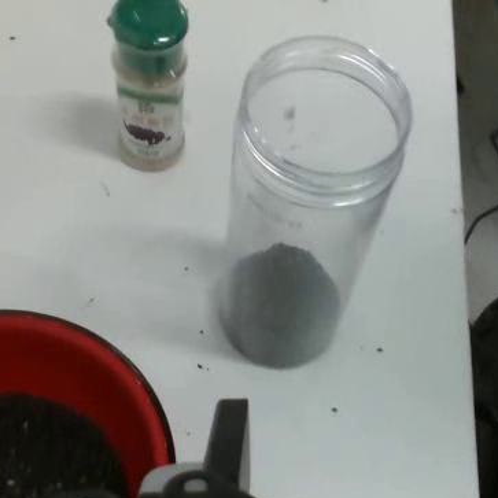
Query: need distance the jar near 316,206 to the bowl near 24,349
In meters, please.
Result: ~0.163 meters
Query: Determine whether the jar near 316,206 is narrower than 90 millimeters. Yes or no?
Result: yes
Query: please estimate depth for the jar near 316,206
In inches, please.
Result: About 12.0 inches.
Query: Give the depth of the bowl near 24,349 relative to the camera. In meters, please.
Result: Depth: 0.383 meters.
